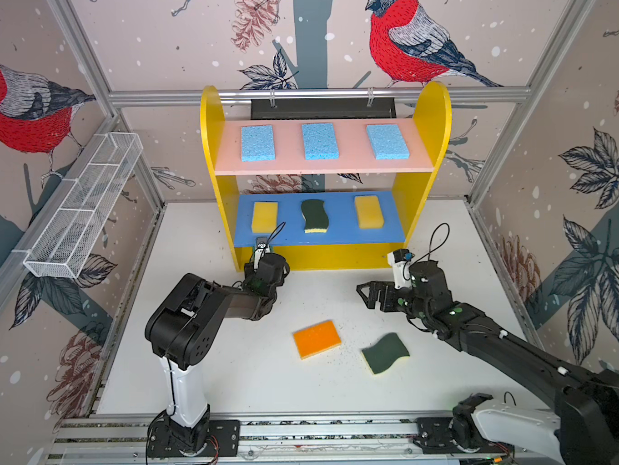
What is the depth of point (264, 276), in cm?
78.7
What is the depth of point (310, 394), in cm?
81.4
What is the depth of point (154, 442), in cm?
74.0
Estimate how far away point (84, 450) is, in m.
0.748
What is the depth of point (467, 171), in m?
1.192
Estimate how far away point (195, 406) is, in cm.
62.1
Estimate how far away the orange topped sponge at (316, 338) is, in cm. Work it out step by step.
Edges: (296, 346), (336, 331)
Real size ≈ 11.7 cm
Size in pixels = √((336 − 296)² + (346 − 331)²) = 43 px
Focal length ≈ 330 px
Distance from the camera = focal length × real size ÷ size in pixels = 330 × 11.7 ÷ 43 = 89.8 cm
